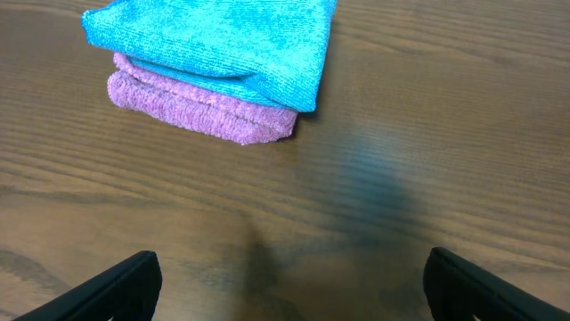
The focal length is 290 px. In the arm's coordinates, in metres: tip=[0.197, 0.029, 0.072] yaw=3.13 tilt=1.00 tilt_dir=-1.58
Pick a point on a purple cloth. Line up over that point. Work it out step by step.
Purple cloth: pixel (194, 108)
Spot straight below the gripper: (284, 294)
Offset right in the picture ≈ -0.068 m
Offset up in the picture ≈ 0.124 m
Picture right, in the arm's axes = (cos(yaw), sin(yaw)) = (cos(3.13), sin(3.13)) = (-1.000, 0.012)
Picture up, in the arm's axes = (-sin(yaw), cos(yaw)) = (-0.012, -1.000)
Move = offset right × picture right + offset up × picture up = -0.068 × (-1.000, 0.012) + 0.124 × (-0.012, -1.000) = (0.067, -0.125) m
New position = tip + move = (0.197, 0.029) + (0.067, -0.125) = (0.264, -0.096) m
Distance to move = √(0.067² + (-0.125)²) = 0.142 m
Lined up to begin with (within 0.02 m)? 0.142 ≥ 0.02, so no
